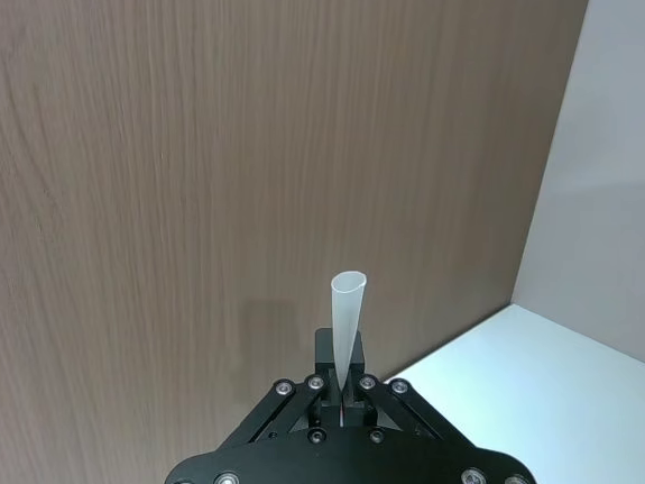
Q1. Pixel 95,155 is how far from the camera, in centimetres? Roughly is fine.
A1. 25

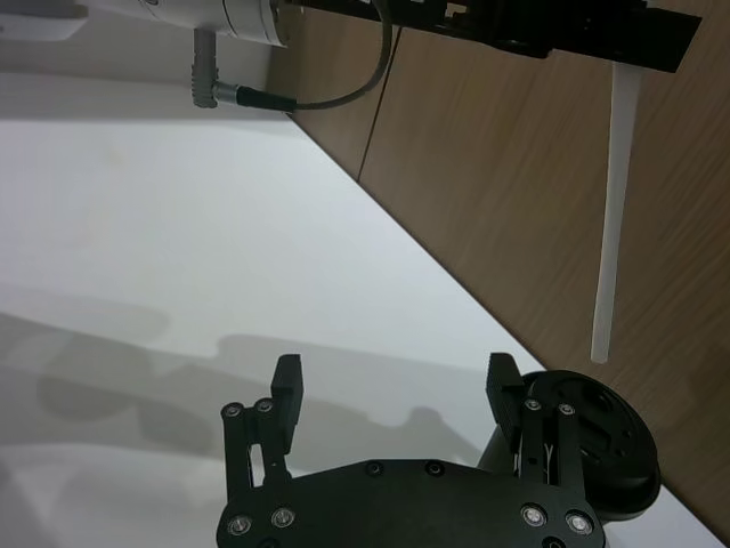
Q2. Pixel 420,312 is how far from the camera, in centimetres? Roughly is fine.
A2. 46

